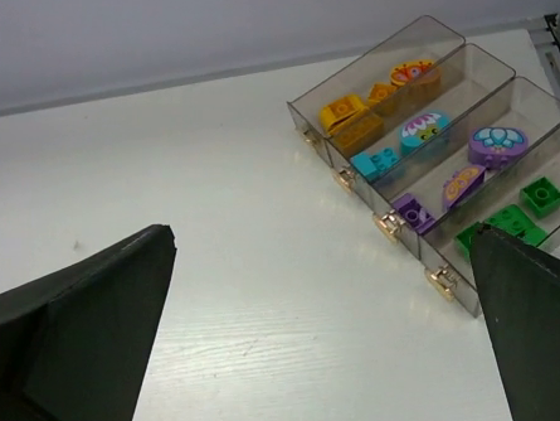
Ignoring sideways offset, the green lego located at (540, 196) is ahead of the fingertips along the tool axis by 24.1 centimetres.
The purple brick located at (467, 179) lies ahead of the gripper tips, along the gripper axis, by 25.9 centimetres.
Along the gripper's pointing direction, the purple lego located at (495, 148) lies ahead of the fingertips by 29.2 centimetres.
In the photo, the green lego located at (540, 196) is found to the right of the gripper.
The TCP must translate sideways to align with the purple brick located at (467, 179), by 15.8 centimetres to the right.
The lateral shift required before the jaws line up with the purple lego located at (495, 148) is 19.2 centimetres to the right.
